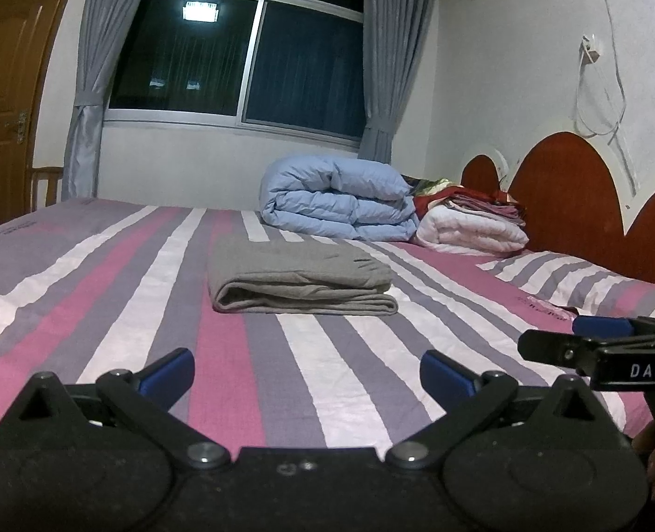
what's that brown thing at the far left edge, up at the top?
a wooden door

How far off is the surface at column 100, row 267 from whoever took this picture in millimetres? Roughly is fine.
Maybe 510 mm.

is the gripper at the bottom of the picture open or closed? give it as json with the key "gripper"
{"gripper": "open"}

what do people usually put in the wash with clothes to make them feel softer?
fabric softener

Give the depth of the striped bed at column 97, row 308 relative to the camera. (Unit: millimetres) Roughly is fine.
Somewhere near 368 mm.

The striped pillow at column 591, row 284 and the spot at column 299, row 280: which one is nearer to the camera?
It looks like the spot at column 299, row 280 is nearer.

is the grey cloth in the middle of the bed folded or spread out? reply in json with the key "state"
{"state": "folded"}

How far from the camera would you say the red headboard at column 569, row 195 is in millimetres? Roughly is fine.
Depth: 1096 mm.

